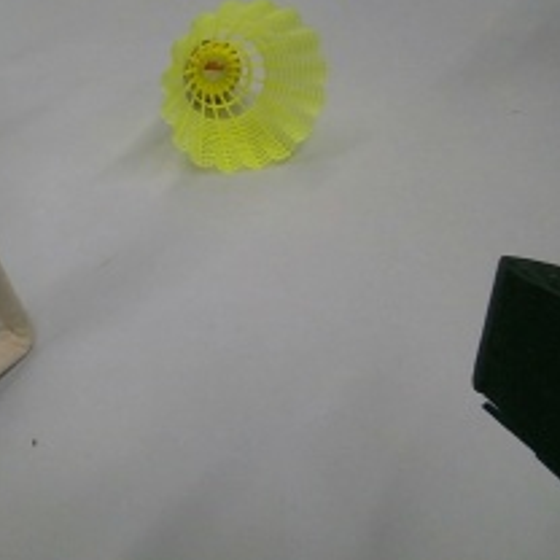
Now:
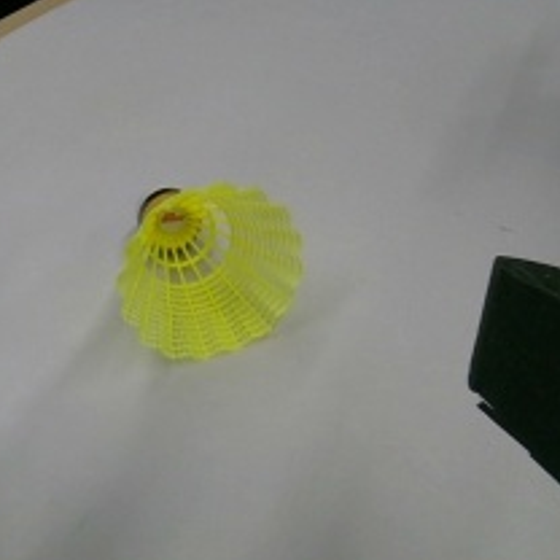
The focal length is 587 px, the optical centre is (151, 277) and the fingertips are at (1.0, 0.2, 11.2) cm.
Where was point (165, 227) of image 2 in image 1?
[206, 75]
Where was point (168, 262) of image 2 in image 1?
[205, 103]
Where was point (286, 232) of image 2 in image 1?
[314, 65]
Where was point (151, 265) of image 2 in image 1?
[190, 99]
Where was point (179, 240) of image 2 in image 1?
[217, 89]
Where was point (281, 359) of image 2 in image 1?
[296, 182]
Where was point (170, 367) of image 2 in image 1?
[197, 174]
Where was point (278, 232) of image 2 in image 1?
[307, 67]
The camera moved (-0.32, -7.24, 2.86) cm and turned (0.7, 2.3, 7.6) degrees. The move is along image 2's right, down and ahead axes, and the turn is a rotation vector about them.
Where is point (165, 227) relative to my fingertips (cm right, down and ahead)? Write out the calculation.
In image 1: (206, 75)
Lens distortion: small
Without the rotation = (206, 75) rotated by (-0.7, -2.3, -7.6) degrees = (156, 79)
Parallax in y = 79 - 227 = -148 px
Pixels from centre = 79 - 277 = -198 px
Depth = (focal length * move down - pixels from centre * move ahead) / parallax = (587 * (-7.24) - (-198) * 2.86) / (-148) = (-4249.88 - (-566.28)) / (-148) = -3683.6 / (-148) = 24.9 cm
Right of the camera = (x - centre x) * depth / focal length = (165 - 151) * 24.9 / 587 = 0.6 cm
Down from the camera = (y - centre y) * depth / focal length = (227 - 277) * 24.9 / 587 = -2.1 cm
From the fingertips = (right, down, depth) - fingertips = (0.6, -2.1, 24.9) - (1.0, 0.2, 11.2) = (-0.4, -2.3, 13.7) cm
Is that point where the fingertips would close? no
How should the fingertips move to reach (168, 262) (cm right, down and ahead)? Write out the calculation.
In image 1: (205, 103)
Lens distortion: small
Without the rotation = (205, 103) rotated by (-0.7, -2.3, -7.6) degrees = (158, 107)
Parallax in y = 107 - 262 = -155 px
Pixels from centre = 107 - 277 = -170 px
Depth = (focal length * move down - pixels from centre * move ahead) / parallax = (587 * (-7.24) - (-170) * 2.86) / (-155) = (-4249.88 - (-486.2)) / (-155) = -3763.68 / (-155) = 24.3 cm
Right of the camera = (x - centre x) * depth / focal length = (168 - 151) * 24.3 / 587 = 0.7 cm
Down from the camera = (y - centre y) * depth / focal length = (262 - 277) * 24.3 / 587 = -0.6 cm
From the fingertips = (right, down, depth) - fingertips = (0.7, -0.6, 24.3) - (1.0, 0.2, 11.2) = (-0.3, -0.8, 13.1) cm
Is that point where the fingertips would close? no
